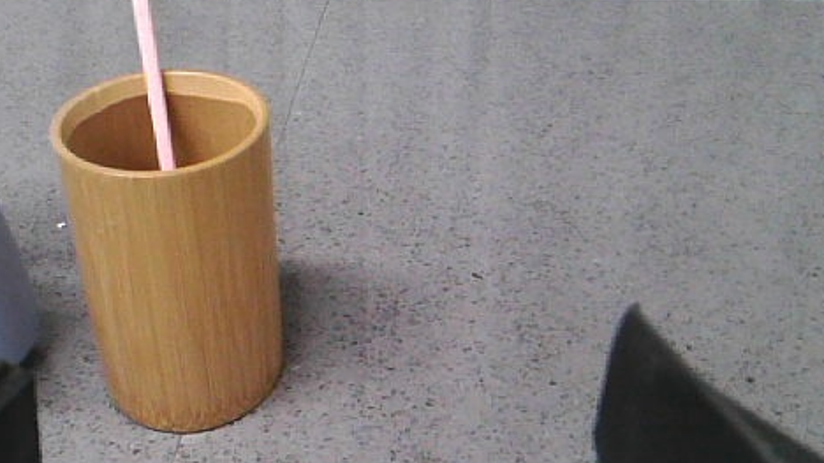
If air were blown at the bamboo cylinder seen at (x=178, y=243) from the outside inward toward the photo's middle, which way would the bamboo cylinder seen at (x=178, y=243) be pushed, right or left?
[A] left
[B] right
Answer:
B
Which way should the bamboo cylinder seen at (x=178, y=243) be pushed to move it toward the nearest side edge of the photo, left or right?
[A] right
[B] left
Answer:
B
